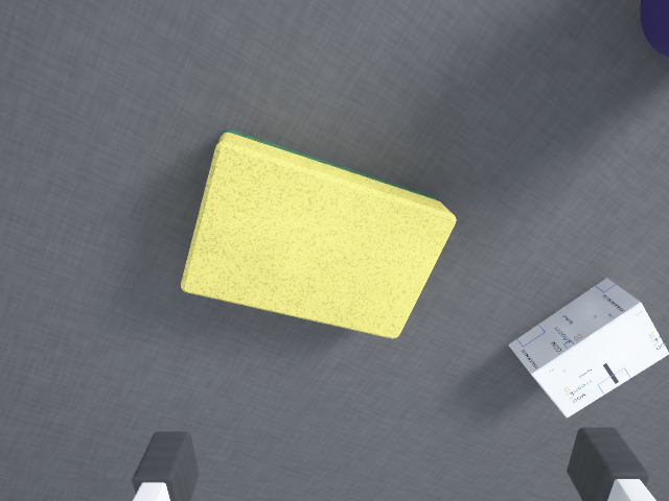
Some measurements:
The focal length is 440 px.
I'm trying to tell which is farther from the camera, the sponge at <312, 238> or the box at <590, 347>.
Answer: the box
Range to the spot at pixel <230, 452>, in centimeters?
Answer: 29.5 cm
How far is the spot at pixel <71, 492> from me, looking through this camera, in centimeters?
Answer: 29.2 cm
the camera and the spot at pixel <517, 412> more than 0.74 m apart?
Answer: no
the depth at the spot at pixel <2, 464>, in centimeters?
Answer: 27.4 cm
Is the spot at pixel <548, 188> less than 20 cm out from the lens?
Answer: no
